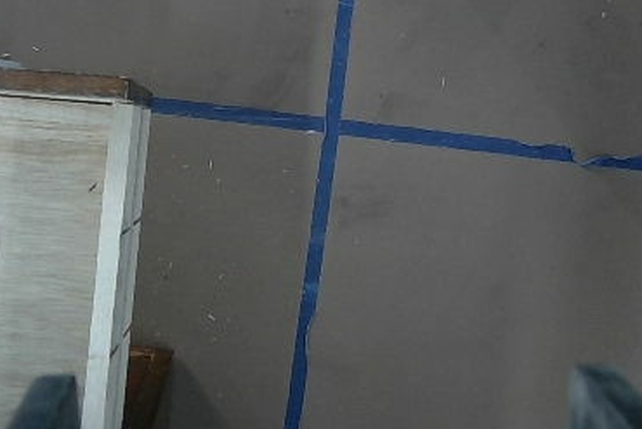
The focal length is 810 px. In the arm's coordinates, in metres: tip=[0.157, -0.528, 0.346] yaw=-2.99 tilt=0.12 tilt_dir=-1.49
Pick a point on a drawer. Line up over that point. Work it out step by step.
Drawer: pixel (117, 198)
Where the gripper would land: (279, 200)
Offset right in the picture ≈ -0.072 m
Offset up in the picture ≈ 0.020 m
Picture right, in the arm's axes = (cos(yaw), sin(yaw)) = (cos(-2.99), sin(-2.99)) = (-0.989, -0.151)
Picture up, in the arm's axes = (-sin(yaw), cos(yaw)) = (0.151, -0.989)
Move = offset right * picture right + offset up * picture up = -0.072 * (-0.989, -0.151) + 0.020 * (0.151, -0.989) = (0.074, -0.009) m
Target = tip + move = (0.157, -0.528) + (0.074, -0.009) = (0.231, -0.537) m
Length of the move = sqrt(0.074^2 + (-0.009)^2) = 0.075 m
Already lined up (within 0.02 m)? 0.075 >= 0.02, so no
